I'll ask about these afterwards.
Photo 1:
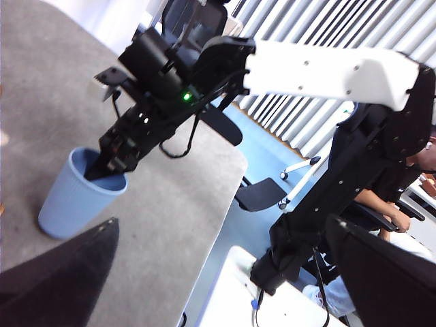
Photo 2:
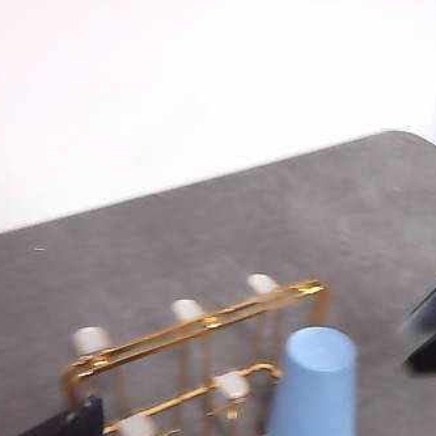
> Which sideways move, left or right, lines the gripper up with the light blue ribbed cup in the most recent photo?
right
